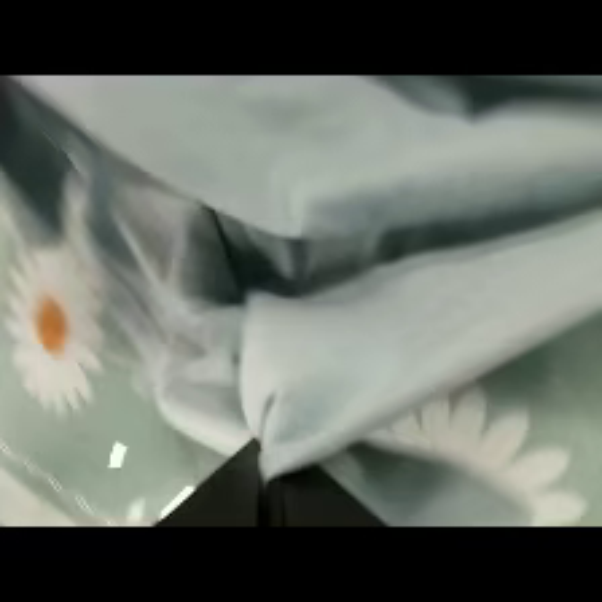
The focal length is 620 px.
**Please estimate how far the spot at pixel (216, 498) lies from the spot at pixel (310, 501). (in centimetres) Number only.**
2.2

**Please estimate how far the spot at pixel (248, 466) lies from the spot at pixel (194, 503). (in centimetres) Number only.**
2.8

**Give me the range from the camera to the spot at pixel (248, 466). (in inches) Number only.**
6.6

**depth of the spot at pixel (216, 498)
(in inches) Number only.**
5.7

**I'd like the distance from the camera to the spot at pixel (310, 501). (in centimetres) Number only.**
14.4

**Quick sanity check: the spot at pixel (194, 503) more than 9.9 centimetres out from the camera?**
yes

